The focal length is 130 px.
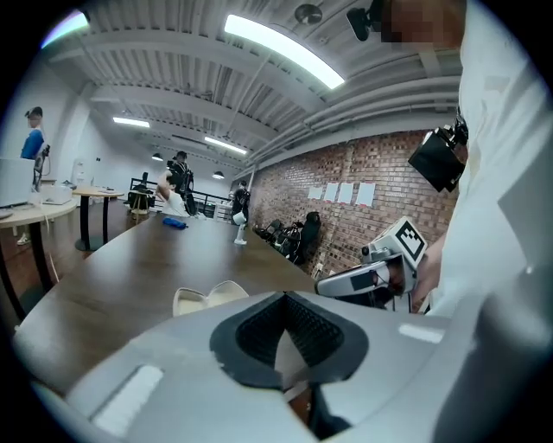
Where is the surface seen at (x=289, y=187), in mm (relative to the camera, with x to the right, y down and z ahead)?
(219, -851, 2879)

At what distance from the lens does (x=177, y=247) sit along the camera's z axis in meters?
0.462

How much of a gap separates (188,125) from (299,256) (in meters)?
5.080

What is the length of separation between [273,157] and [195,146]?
9.867ft

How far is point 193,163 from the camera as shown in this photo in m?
4.577

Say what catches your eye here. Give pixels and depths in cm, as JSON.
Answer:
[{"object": "case", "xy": [208, 297], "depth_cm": 26.6}]

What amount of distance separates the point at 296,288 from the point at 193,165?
614.7cm

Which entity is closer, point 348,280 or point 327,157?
point 348,280

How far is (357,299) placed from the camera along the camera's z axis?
0.187 metres

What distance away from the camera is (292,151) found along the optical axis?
302.5 centimetres

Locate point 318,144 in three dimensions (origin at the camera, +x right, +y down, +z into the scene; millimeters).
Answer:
(769, -1579, 2286)

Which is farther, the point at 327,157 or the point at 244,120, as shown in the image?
the point at 244,120

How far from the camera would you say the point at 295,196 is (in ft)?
8.564

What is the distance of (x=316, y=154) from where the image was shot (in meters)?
2.299

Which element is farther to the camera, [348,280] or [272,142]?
[272,142]

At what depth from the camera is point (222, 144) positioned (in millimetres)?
3157

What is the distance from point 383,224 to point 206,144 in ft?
18.673

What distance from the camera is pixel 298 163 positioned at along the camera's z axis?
2.739m
